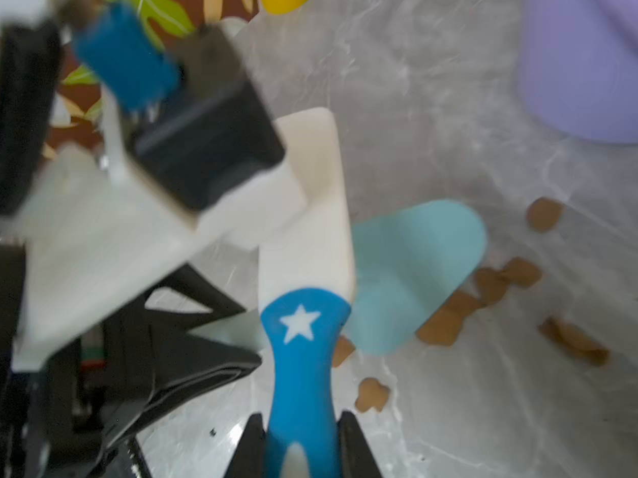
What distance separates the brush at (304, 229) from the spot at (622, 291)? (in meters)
0.27
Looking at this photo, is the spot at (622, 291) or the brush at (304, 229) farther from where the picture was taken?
spot at (622, 291)
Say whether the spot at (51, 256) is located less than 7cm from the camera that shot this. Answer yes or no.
no
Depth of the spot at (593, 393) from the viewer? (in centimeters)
24
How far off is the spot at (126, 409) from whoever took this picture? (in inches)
4
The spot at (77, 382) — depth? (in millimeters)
89
